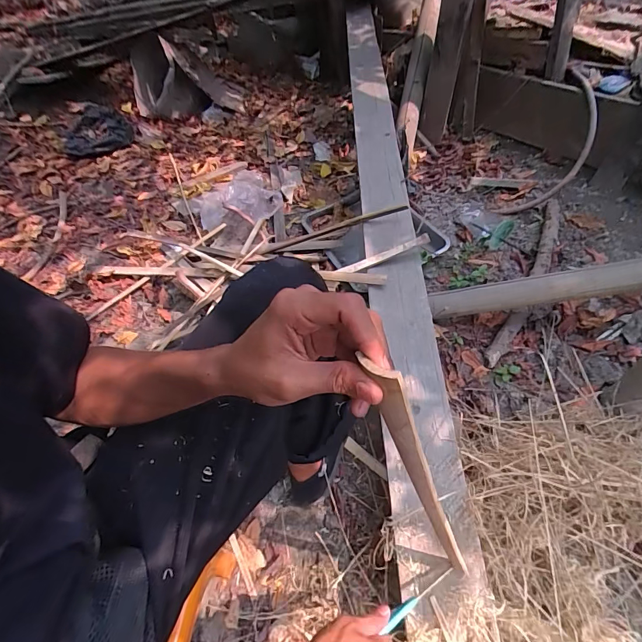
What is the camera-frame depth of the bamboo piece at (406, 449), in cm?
33.3
